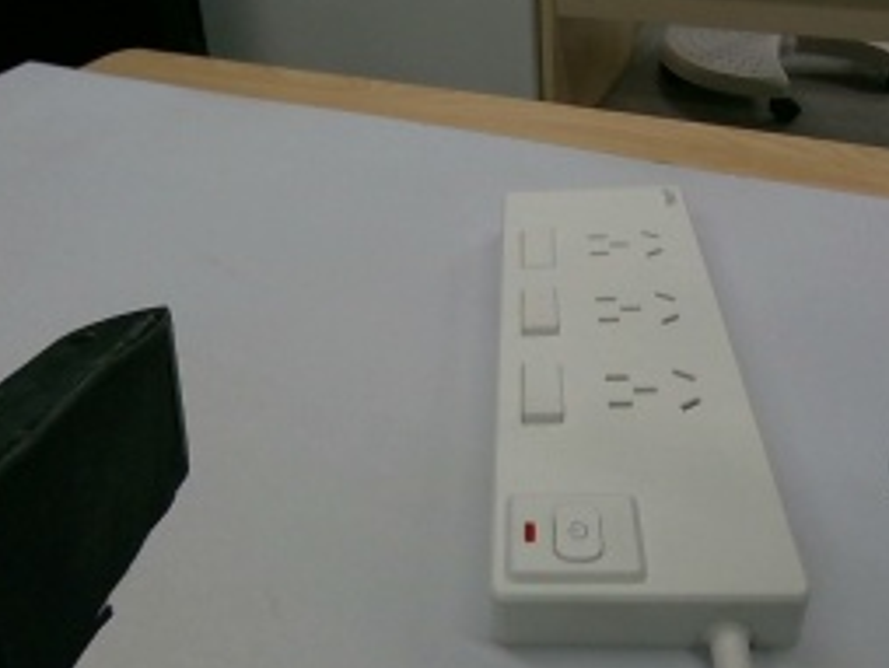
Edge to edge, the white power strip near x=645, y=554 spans 3.2 inches.
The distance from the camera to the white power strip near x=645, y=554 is 8.3 inches.
